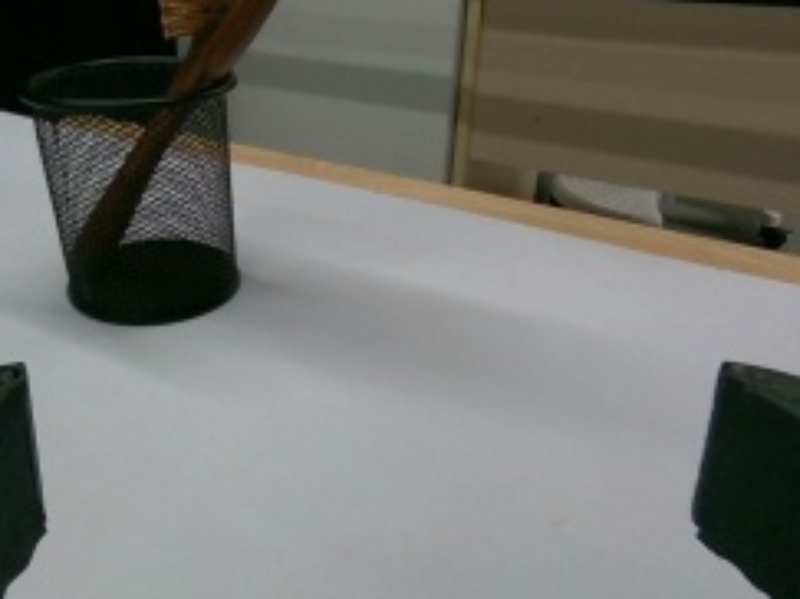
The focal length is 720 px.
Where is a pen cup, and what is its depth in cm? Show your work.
Location: (153, 268)
Endpoints: (50, 195), (228, 189)
Size in pixels = sqrt((228 - 50)^2 + (195 - 189)^2) = 178 px
Actual size: about 7.4 cm
Distance from the camera = focal length * actual size / size in pixels = 720 * 7.4 / 178 = 29.9 cm
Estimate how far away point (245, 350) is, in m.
0.300
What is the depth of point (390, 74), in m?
1.497
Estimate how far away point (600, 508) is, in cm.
22.0
